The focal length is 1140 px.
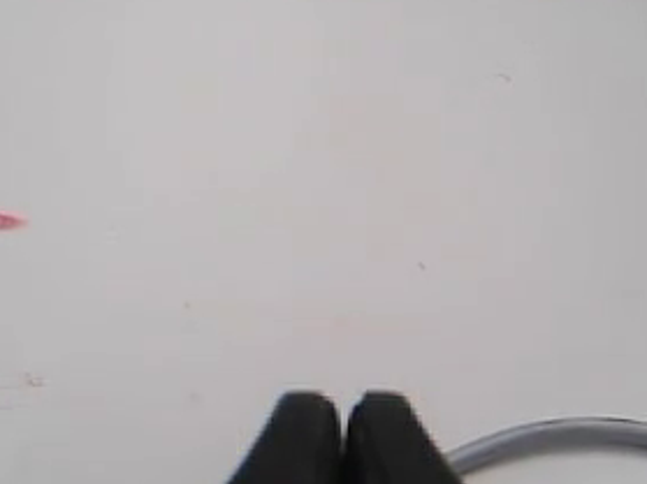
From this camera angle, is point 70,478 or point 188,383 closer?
point 70,478

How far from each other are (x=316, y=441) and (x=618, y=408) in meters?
0.296

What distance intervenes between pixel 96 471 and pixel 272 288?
4.12 inches

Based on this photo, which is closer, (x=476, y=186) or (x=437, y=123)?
(x=476, y=186)

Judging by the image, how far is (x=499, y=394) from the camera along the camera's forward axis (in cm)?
38.5

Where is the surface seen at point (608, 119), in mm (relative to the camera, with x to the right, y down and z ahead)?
(134, -58, 537)

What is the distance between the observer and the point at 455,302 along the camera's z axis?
425 mm

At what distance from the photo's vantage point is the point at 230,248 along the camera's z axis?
17.70 inches

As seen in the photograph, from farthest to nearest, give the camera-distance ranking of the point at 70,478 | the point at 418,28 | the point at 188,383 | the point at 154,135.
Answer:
1. the point at 418,28
2. the point at 154,135
3. the point at 188,383
4. the point at 70,478

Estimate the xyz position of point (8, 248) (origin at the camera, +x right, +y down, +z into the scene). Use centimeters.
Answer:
(-12.3, 0.3, 44.8)

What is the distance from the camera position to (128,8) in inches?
24.90

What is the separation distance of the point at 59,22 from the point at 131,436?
32.0 centimetres

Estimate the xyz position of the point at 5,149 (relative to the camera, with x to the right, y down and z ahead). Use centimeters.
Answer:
(-14.1, -4.1, 50.9)

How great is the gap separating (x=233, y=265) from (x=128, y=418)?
0.088 m

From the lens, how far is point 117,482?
13.87 inches

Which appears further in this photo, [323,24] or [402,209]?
[323,24]

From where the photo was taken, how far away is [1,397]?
1.252 feet

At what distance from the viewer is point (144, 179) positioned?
491 mm

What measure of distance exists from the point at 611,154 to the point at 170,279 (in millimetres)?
210

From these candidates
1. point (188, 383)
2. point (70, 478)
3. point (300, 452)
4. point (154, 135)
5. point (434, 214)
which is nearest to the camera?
point (300, 452)

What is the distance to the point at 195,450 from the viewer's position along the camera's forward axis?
36.3 centimetres

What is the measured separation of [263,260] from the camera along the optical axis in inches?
17.49

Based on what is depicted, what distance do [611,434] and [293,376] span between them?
0.348ft
